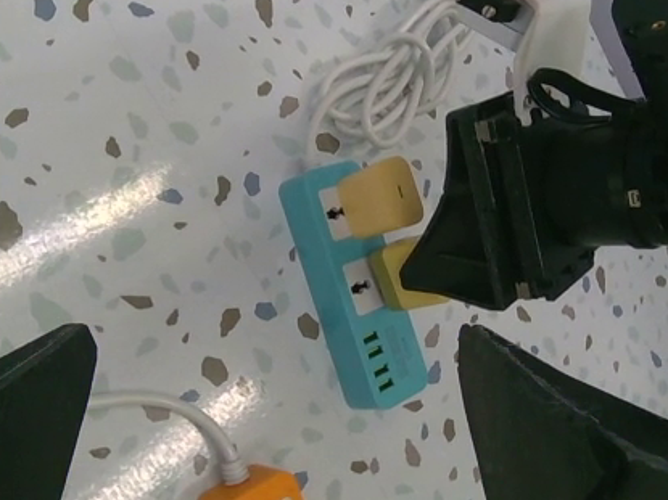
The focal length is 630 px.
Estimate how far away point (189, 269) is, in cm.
37.0
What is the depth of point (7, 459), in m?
0.104
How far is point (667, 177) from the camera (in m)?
0.247
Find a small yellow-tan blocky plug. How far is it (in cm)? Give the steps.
Location: (379, 195)
Opposite edges: (342, 209), (415, 186)
Span in pixels = sqrt((415 - 342)**2 + (209 - 186)**2) = 77 px
True span ~ 4.8 cm
Depth = focal length * true span / span in pixels = 630 * 4.8 / 77 = 39.3 cm
